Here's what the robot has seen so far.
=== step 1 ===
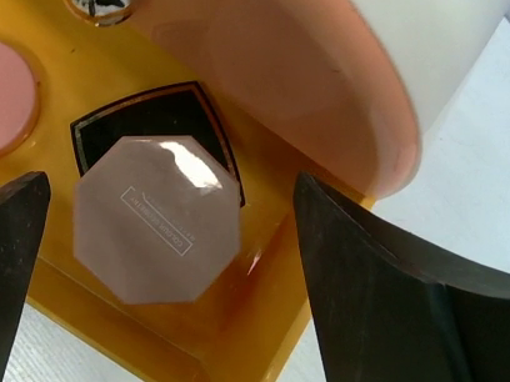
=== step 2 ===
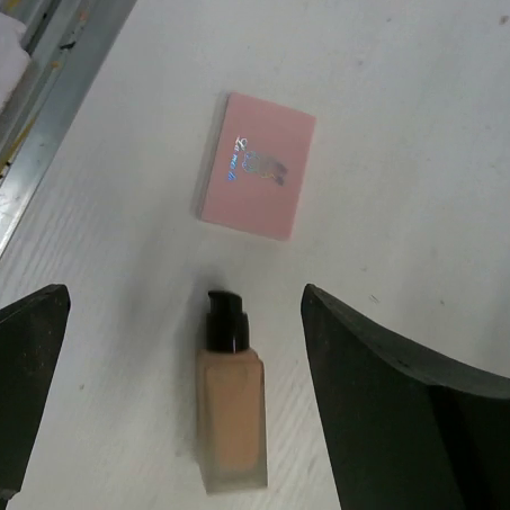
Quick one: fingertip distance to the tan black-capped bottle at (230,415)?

About 9.8 centimeters straight-line.

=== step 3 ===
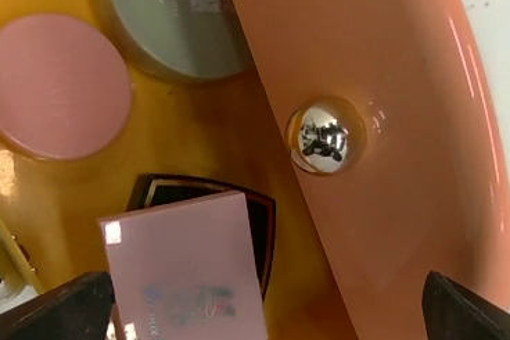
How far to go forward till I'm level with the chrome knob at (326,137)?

That'd be 3.2 centimeters.

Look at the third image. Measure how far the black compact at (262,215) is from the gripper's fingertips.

10.2 centimeters from the fingertips.

